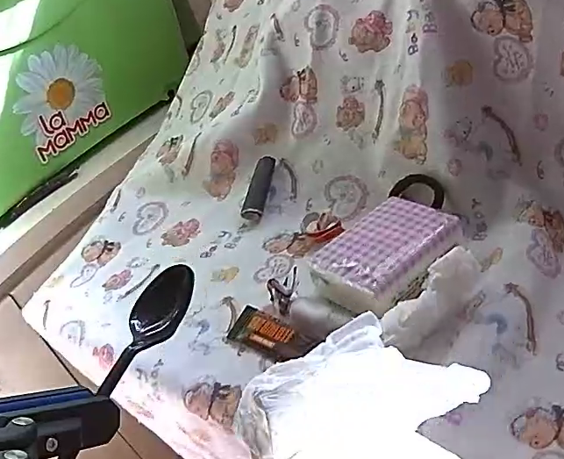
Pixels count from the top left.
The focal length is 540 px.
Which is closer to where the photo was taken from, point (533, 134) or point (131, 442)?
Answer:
point (533, 134)
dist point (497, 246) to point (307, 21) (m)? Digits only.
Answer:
0.221
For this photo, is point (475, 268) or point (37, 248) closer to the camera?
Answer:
point (475, 268)
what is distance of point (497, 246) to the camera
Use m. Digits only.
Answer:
0.278
